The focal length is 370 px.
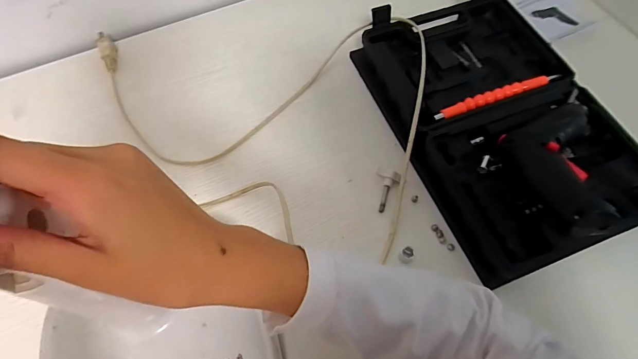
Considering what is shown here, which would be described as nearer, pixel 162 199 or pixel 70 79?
pixel 162 199

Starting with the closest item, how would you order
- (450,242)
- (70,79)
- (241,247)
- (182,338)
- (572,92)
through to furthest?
(241,247)
(182,338)
(450,242)
(572,92)
(70,79)

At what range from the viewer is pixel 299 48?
0.525 meters

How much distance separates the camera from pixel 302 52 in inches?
20.37

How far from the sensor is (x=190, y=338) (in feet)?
1.017

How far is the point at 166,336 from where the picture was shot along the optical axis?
31.2cm

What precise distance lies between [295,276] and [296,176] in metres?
0.218

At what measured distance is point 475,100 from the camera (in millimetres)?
435

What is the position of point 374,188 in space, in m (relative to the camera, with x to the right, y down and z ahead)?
(0.062, 0.010, 0.413)

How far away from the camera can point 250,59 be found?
1.675 feet

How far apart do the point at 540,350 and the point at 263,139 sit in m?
0.333

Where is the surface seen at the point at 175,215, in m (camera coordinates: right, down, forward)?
(-0.069, 0.017, 0.177)

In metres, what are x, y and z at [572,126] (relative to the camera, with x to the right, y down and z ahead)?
(0.264, -0.055, 0.386)

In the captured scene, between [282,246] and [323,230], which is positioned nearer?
[282,246]

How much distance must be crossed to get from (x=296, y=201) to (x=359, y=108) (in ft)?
0.493

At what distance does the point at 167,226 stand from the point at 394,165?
29.2 cm

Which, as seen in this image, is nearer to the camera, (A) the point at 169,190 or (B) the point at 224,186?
(A) the point at 169,190

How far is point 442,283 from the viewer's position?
0.862 feet

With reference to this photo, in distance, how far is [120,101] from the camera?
470mm

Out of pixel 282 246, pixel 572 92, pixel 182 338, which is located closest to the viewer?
pixel 282 246

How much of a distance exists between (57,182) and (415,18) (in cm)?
45.8

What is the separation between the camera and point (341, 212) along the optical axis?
40.3 centimetres

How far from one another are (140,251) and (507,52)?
1.623 ft
